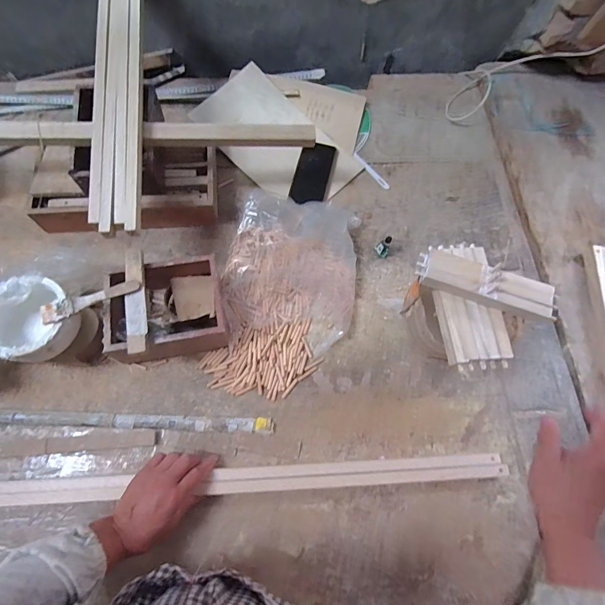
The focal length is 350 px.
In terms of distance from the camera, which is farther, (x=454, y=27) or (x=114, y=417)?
(x=454, y=27)

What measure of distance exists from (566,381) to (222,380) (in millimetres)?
606

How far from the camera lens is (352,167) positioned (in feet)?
2.56

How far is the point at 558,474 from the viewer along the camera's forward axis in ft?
1.38

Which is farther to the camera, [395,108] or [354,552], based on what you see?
[395,108]

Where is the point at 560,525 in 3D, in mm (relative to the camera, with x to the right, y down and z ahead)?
(280, 245, 399)

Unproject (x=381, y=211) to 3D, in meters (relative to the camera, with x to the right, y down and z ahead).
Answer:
(0.161, -0.189, 0.756)

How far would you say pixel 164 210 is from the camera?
0.67 metres

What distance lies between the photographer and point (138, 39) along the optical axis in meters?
0.58

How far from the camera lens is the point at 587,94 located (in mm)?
897

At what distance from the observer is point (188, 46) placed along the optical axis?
0.79 metres

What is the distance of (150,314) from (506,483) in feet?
2.13

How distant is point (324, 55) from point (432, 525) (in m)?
1.01

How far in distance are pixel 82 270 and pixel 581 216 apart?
97.8 centimetres

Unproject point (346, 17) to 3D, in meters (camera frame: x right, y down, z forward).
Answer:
(0.094, -0.633, 0.806)

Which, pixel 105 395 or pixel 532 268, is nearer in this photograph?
pixel 105 395

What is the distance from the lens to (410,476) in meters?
0.54

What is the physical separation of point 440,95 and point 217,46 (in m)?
0.54

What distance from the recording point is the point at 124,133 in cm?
53.9

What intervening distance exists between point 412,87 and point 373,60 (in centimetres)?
12.1

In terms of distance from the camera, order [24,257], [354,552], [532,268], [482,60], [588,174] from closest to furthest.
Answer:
[354,552] < [24,257] < [532,268] < [588,174] < [482,60]

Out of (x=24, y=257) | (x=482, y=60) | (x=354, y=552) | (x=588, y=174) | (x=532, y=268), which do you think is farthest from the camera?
(x=482, y=60)

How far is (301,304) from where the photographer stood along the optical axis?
64.2 cm
